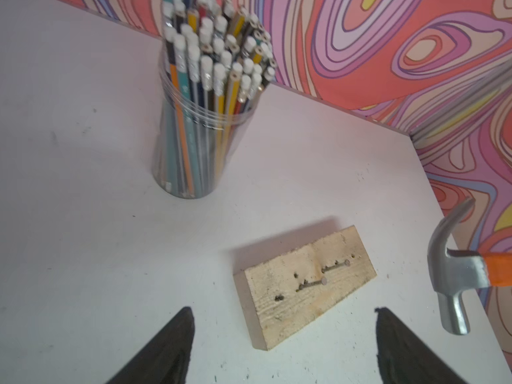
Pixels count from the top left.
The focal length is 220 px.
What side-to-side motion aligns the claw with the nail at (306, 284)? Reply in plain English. Roughly 28 millimetres right for the nail at (306, 284).
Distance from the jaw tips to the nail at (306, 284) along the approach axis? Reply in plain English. It's 124 millimetres.
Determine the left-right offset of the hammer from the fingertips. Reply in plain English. 152 millimetres right, roughly.
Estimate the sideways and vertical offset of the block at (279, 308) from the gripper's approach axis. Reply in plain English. It's 2 millimetres left and 127 millimetres down.
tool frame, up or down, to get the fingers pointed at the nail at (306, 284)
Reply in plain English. Move the gripper down.
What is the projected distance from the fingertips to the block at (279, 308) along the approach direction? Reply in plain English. Looks like 102 millimetres.
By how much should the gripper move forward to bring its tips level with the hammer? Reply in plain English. I'd say 79 millimetres.
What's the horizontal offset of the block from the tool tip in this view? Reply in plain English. It's 2 millimetres left.
